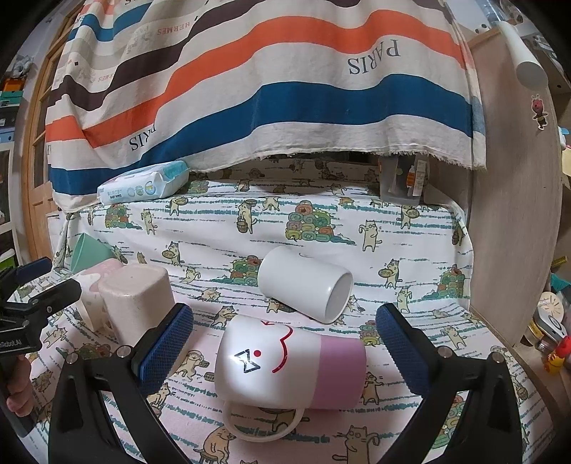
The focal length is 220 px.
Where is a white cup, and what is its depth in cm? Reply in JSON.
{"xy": [314, 287], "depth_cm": 26.2}
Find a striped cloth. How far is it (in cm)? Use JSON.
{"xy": [215, 84], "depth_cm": 31.2}
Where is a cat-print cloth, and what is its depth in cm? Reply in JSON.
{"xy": [211, 234], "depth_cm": 35.7}
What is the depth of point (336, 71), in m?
0.274
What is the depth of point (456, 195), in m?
0.325
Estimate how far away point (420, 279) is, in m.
0.343
